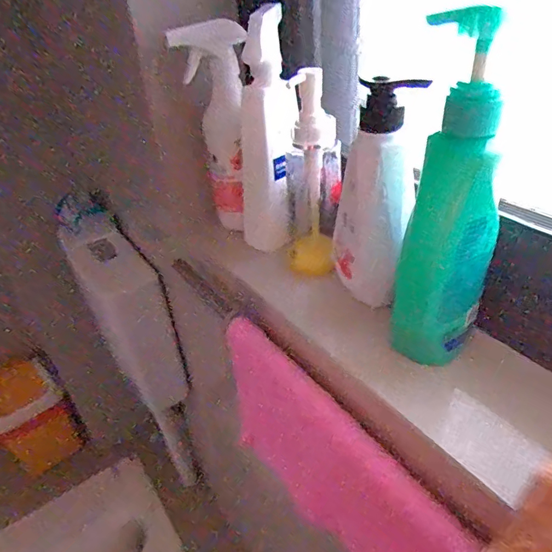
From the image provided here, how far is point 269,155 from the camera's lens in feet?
1.534

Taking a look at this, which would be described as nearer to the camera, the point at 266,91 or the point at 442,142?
the point at 442,142

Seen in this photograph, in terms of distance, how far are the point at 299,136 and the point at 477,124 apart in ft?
0.636

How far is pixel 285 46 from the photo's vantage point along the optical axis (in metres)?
0.497

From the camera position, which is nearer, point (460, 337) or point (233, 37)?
point (460, 337)

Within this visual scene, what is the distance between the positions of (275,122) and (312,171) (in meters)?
0.067

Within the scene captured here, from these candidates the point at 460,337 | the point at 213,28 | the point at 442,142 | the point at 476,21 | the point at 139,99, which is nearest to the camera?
the point at 476,21

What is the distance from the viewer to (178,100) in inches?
19.37

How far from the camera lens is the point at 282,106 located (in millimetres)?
455

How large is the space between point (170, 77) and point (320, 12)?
17.7 centimetres

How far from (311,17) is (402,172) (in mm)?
244

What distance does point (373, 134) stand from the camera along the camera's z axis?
13.58 inches

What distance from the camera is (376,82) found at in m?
0.333

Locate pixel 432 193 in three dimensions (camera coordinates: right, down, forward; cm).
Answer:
(10.5, -5.6, 29.2)

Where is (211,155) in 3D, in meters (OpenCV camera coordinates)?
(-0.077, -0.142, 0.521)

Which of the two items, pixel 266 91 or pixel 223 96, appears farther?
pixel 223 96

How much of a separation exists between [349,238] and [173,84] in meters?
0.261

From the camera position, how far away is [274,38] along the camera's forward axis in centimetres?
43.3

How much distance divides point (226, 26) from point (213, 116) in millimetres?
93

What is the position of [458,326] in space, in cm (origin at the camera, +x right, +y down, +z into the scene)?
(14.3, 4.0, 33.8)

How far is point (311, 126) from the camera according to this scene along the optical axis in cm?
41.5

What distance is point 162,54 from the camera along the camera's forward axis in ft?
1.517

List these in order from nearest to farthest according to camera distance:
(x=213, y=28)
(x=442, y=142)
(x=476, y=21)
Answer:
1. (x=476, y=21)
2. (x=442, y=142)
3. (x=213, y=28)
